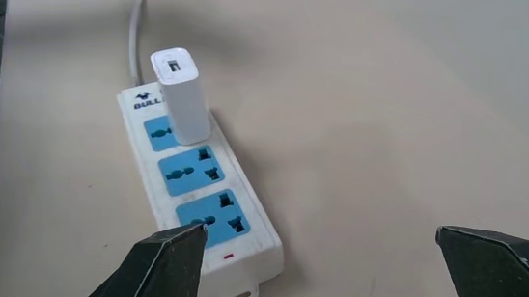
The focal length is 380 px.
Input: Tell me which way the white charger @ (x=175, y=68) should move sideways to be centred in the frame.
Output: right
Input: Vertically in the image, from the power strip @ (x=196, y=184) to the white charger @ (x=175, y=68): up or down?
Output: up
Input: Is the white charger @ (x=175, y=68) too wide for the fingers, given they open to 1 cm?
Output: Yes
